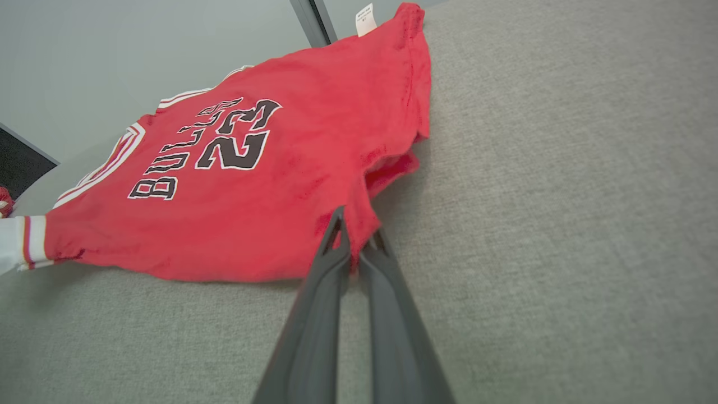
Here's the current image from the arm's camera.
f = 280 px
(1) nearer the camera? the jersey at pixel (236, 169) or the surface at (247, 384)
Solution: surface at (247, 384)
(2) nearer the camera? the surface at (500, 70) or the surface at (574, 287)
Solution: surface at (574, 287)
(3) nearer the camera? the surface at (187, 101) or the surface at (270, 127)
Solution: surface at (270, 127)
(4) depth from camera for the surface at (621, 74)
(in centimetres) Digits only.
Solution: 16
